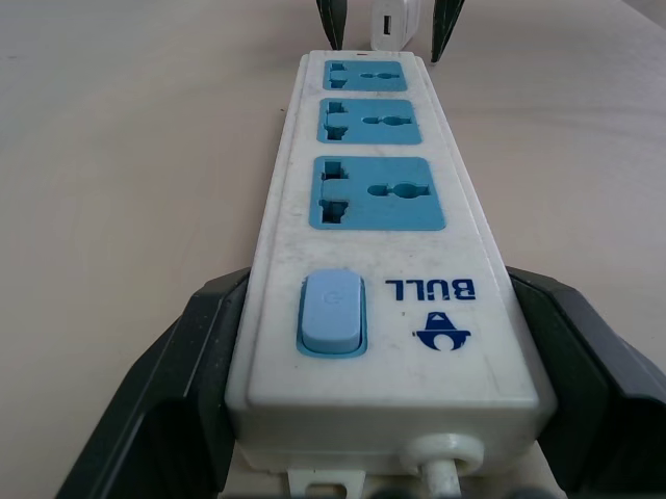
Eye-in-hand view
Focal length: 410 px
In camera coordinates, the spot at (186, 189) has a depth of 162 mm.
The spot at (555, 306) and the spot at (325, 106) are 107 mm apart.
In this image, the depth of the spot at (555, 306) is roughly 72 mm.
